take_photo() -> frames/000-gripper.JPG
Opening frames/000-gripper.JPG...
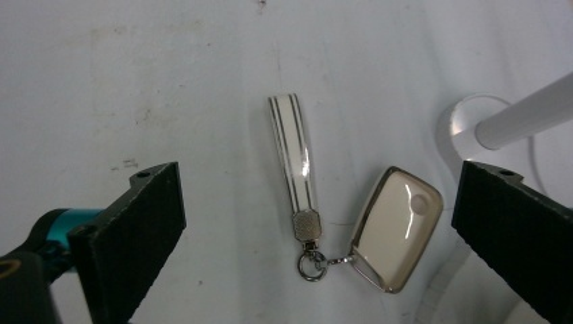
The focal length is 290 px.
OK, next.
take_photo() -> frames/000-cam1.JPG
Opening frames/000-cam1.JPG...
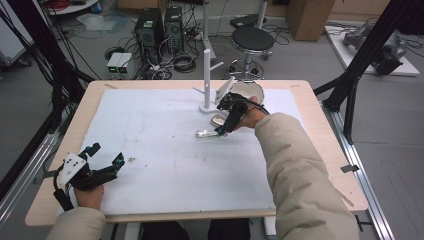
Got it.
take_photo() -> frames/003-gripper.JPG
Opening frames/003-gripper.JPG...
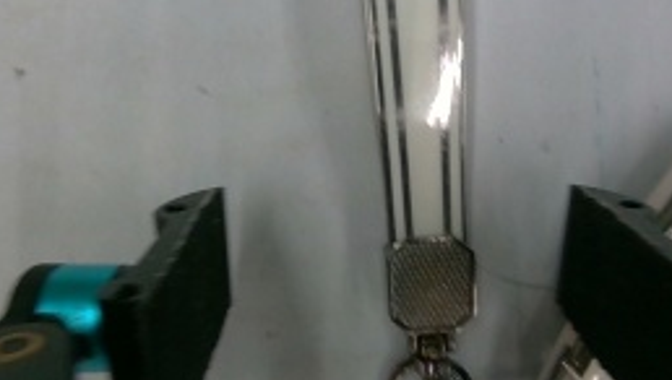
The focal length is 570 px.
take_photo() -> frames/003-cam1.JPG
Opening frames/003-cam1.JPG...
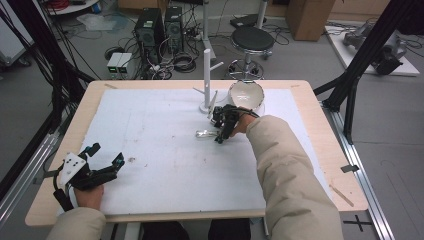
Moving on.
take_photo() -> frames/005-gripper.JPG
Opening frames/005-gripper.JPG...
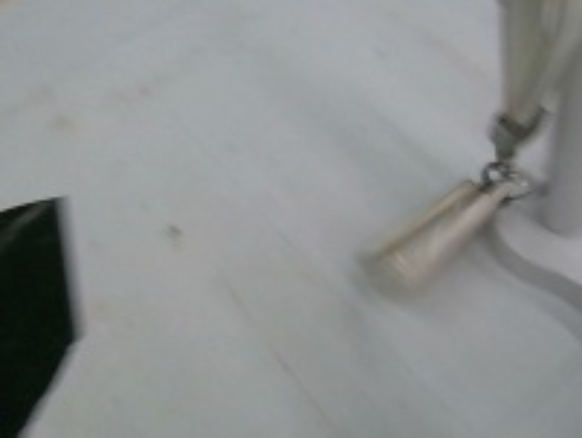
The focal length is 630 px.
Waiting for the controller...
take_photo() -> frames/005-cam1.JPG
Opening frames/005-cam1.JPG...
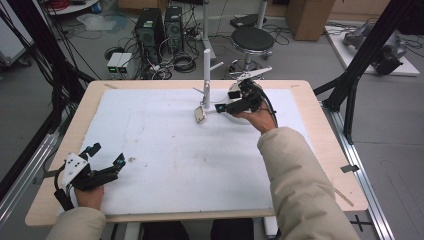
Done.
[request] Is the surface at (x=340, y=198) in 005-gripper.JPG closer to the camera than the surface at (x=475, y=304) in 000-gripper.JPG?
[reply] no
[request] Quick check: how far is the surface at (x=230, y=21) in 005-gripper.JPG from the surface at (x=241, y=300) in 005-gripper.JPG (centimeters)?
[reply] 21.2
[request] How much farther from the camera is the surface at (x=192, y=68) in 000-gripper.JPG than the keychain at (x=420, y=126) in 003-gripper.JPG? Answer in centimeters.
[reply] 8.8
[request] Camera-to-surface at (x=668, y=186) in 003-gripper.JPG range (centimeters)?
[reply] 10.7
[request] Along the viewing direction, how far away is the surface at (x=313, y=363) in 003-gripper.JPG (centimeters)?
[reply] 11.1
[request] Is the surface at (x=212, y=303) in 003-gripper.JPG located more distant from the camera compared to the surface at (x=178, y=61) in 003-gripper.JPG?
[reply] no
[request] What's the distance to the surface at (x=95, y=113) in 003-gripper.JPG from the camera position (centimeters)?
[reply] 11.4
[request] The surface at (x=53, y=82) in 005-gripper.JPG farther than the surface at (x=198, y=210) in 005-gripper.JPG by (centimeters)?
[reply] 9.6
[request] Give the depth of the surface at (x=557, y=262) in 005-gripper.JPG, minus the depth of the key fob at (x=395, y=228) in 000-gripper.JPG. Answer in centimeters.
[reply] 7.9
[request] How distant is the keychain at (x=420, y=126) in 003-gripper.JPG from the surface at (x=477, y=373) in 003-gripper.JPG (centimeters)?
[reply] 5.0
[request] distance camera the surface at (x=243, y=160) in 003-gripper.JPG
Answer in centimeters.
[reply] 11.3
